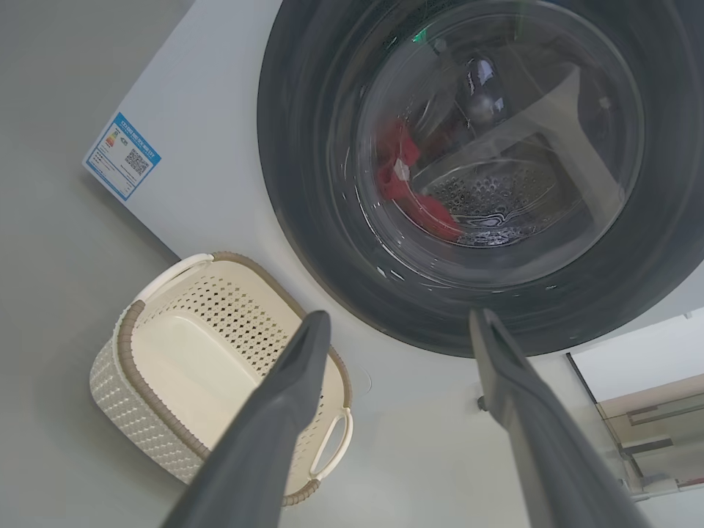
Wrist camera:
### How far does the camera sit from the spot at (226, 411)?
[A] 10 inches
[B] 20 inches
B

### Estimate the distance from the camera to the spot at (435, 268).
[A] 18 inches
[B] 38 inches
A

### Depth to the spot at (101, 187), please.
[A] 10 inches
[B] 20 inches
B

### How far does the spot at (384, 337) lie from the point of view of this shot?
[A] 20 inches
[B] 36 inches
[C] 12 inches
A

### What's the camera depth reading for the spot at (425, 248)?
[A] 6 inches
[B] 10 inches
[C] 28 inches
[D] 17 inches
D

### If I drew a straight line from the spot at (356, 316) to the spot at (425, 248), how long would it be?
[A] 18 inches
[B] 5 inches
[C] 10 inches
B

